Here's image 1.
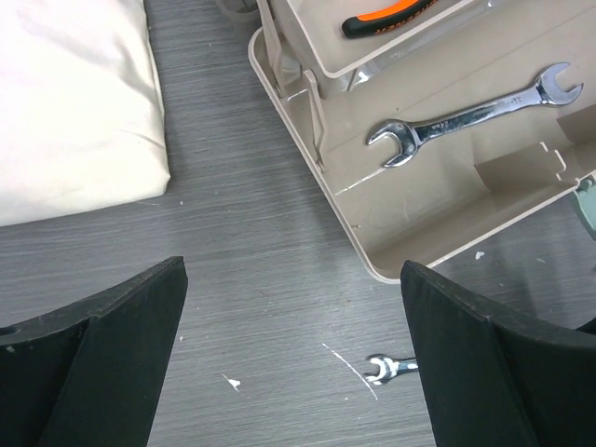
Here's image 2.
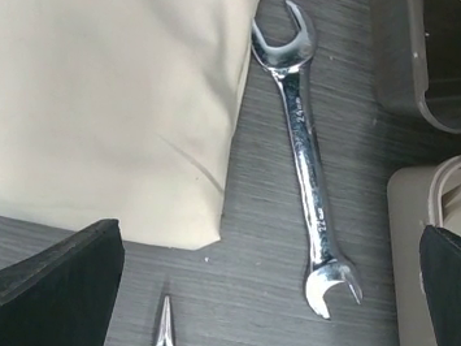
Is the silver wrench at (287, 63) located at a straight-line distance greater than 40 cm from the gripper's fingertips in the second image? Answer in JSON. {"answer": false}
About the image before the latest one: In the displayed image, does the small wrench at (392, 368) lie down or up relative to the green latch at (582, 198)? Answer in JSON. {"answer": "down"}
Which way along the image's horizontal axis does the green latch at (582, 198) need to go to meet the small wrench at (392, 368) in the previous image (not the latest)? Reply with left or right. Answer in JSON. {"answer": "left"}
